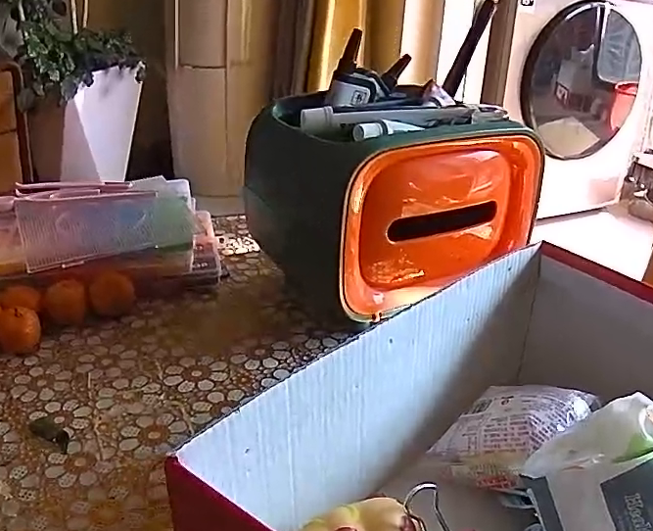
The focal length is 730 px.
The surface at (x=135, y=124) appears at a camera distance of 1.95m.
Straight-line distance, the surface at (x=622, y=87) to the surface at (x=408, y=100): 1.75m.
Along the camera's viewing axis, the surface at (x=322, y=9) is 1.60m out.
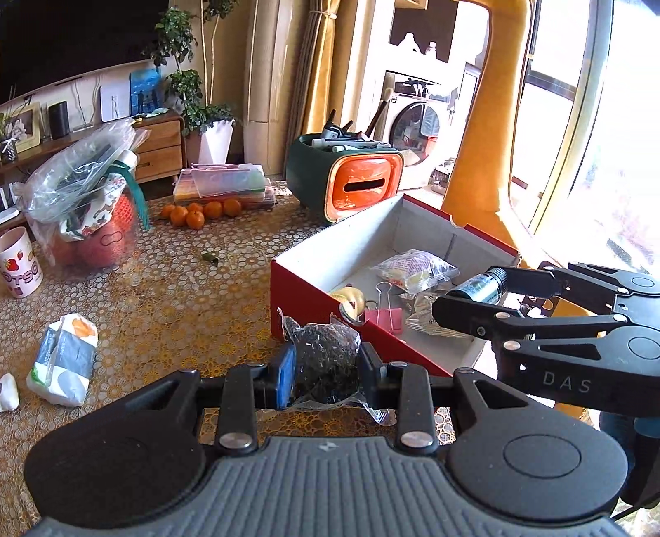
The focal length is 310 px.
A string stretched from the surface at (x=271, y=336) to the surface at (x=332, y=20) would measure 1.67m.
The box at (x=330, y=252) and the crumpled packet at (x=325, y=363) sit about 0.26m from each other.
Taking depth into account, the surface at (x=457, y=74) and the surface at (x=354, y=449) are 2.57m apart.
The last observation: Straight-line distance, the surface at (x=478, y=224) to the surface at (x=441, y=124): 1.63m.
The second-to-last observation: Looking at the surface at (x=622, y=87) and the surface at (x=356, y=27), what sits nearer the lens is the surface at (x=356, y=27).
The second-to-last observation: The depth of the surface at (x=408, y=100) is 0.57m.
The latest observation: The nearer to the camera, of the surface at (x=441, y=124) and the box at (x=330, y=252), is the box at (x=330, y=252).
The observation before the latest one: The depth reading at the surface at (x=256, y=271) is 0.62m.
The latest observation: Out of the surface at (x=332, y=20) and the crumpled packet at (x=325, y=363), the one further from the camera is the surface at (x=332, y=20).
